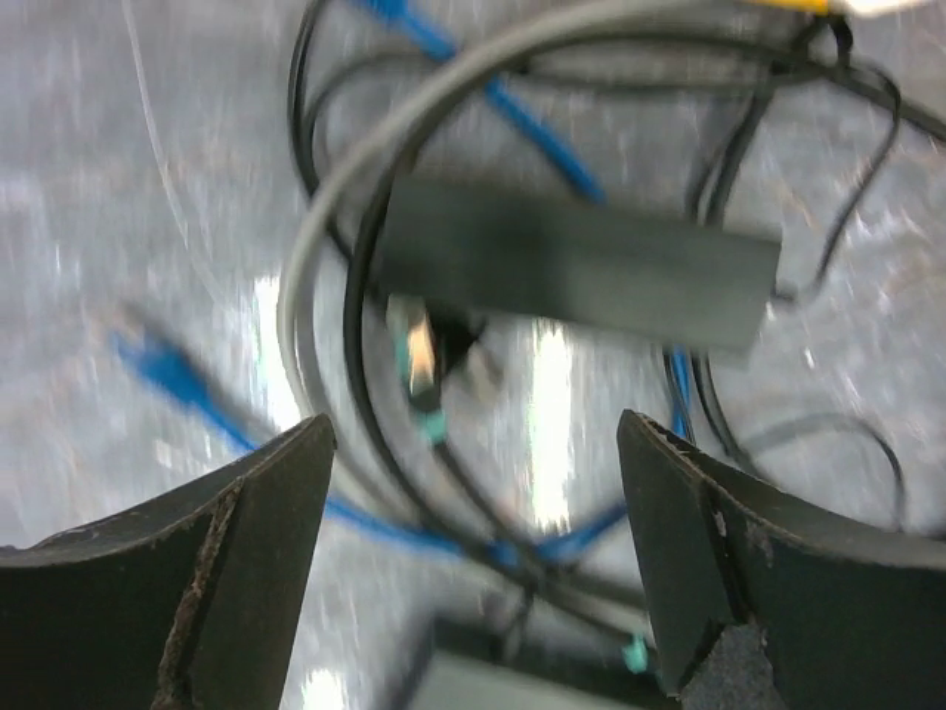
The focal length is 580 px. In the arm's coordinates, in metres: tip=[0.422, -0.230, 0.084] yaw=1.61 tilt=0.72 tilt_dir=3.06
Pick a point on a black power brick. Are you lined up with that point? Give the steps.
Black power brick: pixel (577, 269)
Where the gripper would land if lowered vertically: (457, 376)
Error right in the image ≈ 0.027 m
Error up in the image ≈ 0.040 m
Image right, in the arm's axes = (cos(yaw), sin(yaw)) = (cos(1.61), sin(1.61)) = (-0.039, 0.999)
Image up, in the arm's axes = (-sin(yaw), cos(yaw)) = (-0.999, -0.039)
Move = error right × image right + error up × image up = 0.027 × (-0.039, 0.999) + 0.040 × (-0.999, -0.039) = (-0.041, 0.025) m
Target = tip + move = (0.422, -0.230) + (-0.041, 0.025) = (0.381, -0.205) m
Distance to move = √((-0.041)² + 0.025²) = 0.048 m
Lined up (within 0.02 m)? 0.048 ≥ 0.02, so no
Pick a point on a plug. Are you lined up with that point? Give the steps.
Plug: pixel (152, 363)
Where the gripper would land if lowered vertically: (457, 376)
Error right in the image ≈ -0.107 m
Error up in the image ≈ 0.008 m
Image right, in the arm's axes = (cos(yaw), sin(yaw)) = (cos(1.61), sin(1.61)) = (-0.039, 0.999)
Image up, in the arm's axes = (-sin(yaw), cos(yaw)) = (-0.999, -0.039)
Move = error right × image right + error up × image up = -0.107 × (-0.039, 0.999) + 0.008 × (-0.999, -0.039) = (-0.004, -0.107) m
Target = tip + move = (0.422, -0.230) + (-0.004, -0.107) = (0.418, -0.337) m
Distance to move = √((-0.004)² + (-0.107)²) = 0.107 m
Lined up (within 0.02 m)? 0.107 ≥ 0.02, so no
